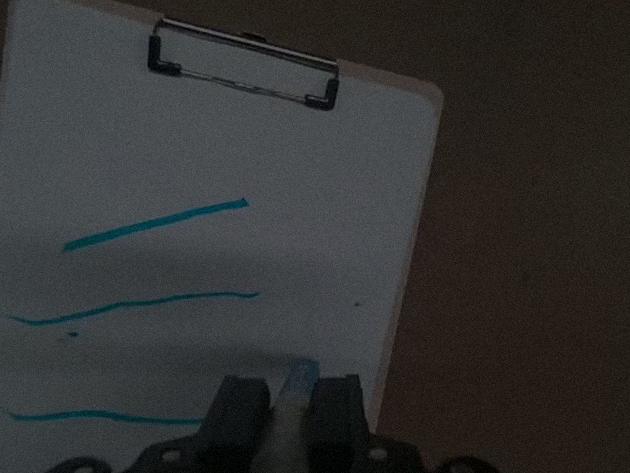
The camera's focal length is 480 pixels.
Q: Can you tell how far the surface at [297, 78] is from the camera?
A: 25.3 centimetres or so.
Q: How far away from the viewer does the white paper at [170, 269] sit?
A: 25.1 centimetres from the camera.
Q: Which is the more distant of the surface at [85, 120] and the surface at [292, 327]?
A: The surface at [292, 327] is further away.
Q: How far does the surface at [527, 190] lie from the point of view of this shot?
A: Estimated at 29.7 centimetres.
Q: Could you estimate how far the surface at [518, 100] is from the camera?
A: Depth: 28.8 centimetres.
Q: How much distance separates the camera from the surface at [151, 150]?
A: 24.2 centimetres from the camera.
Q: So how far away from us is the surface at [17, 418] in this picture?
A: 24.3 centimetres, roughly.
